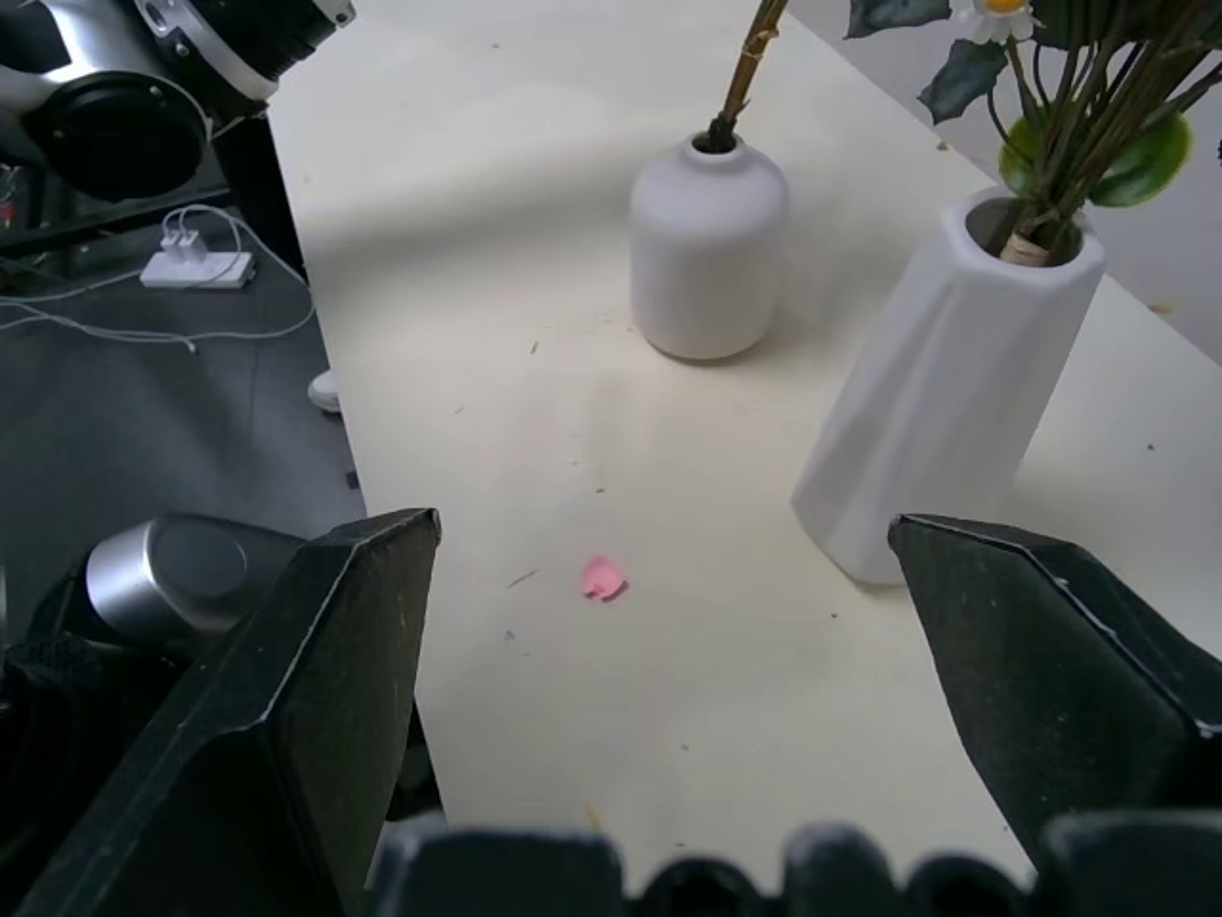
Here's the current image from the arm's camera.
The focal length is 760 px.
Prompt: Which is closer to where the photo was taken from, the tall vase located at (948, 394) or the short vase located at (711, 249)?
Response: Should be the tall vase.

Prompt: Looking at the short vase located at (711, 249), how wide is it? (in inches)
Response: Best guess: 2.6 inches.

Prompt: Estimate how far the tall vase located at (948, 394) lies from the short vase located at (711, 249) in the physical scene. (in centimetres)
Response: About 12.7 centimetres, straight-line.

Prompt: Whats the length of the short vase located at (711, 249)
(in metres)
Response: I'd guess 0.095 metres.

